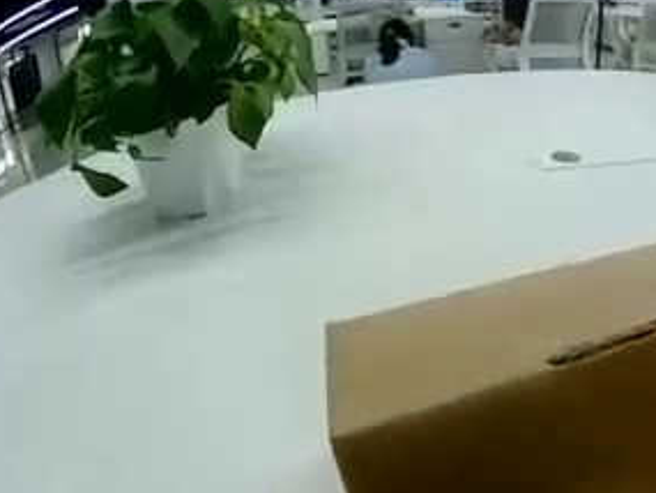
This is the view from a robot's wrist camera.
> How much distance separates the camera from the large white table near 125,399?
It's 35.3 centimetres away.
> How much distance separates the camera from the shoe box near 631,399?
It's 7.0 centimetres away.
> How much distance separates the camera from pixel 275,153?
It's 76.8 centimetres away.
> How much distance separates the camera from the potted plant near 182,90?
It's 49.5 centimetres away.
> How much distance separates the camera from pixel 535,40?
It's 229.9 centimetres away.
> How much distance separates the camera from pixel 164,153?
It's 55.2 centimetres away.
